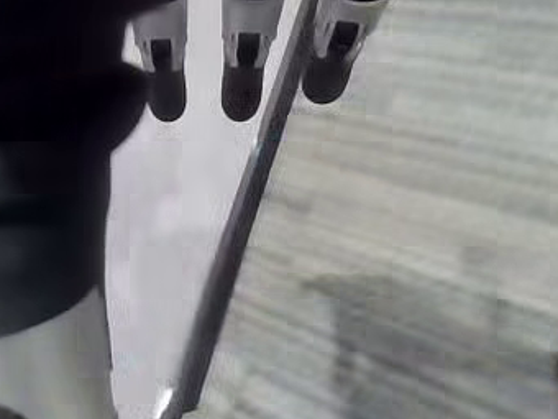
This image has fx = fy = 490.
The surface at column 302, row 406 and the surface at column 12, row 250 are 657 mm apart.
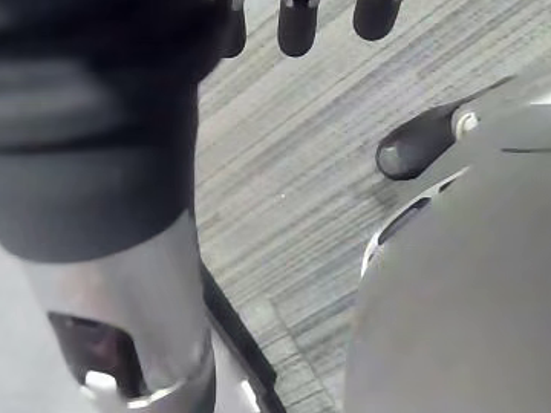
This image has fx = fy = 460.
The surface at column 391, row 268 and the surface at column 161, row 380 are 99 mm apart.
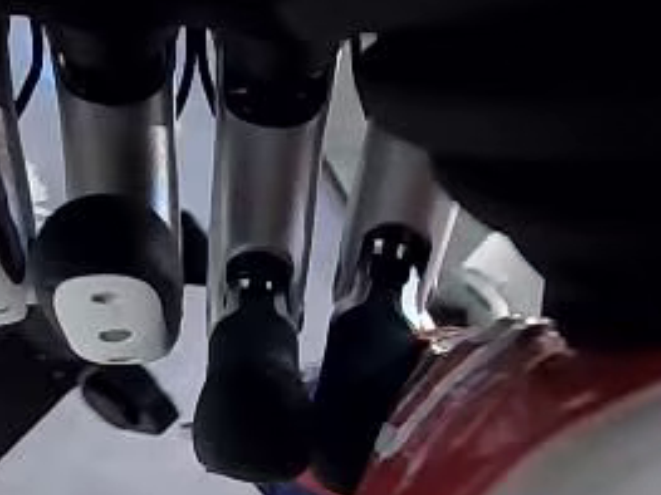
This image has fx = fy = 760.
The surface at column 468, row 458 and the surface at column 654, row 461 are 18 mm apart.
